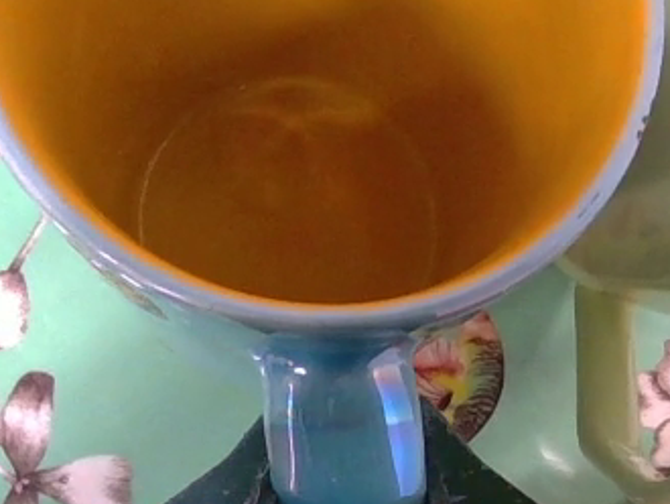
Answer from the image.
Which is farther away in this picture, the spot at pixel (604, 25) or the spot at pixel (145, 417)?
The spot at pixel (145, 417)
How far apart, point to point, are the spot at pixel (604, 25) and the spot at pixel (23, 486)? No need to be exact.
7 inches
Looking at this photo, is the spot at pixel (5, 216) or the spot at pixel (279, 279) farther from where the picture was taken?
The spot at pixel (5, 216)
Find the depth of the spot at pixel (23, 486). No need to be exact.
8 inches
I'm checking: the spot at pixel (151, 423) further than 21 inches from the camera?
No
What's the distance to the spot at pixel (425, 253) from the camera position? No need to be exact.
7 inches
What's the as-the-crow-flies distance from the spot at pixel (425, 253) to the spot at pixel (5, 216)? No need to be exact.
4 inches
